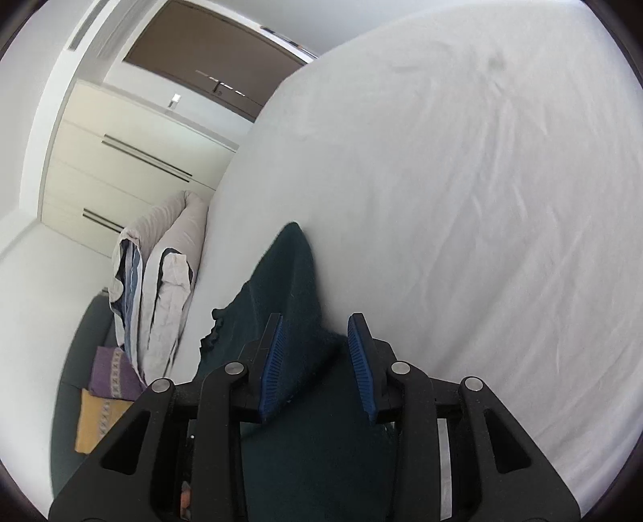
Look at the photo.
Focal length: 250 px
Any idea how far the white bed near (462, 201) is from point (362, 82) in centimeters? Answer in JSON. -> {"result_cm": 31.8}
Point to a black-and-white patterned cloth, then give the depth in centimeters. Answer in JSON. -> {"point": null, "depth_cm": null}
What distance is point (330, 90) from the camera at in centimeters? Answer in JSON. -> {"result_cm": 43.5}
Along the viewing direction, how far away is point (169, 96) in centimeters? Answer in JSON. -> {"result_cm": 179.1}
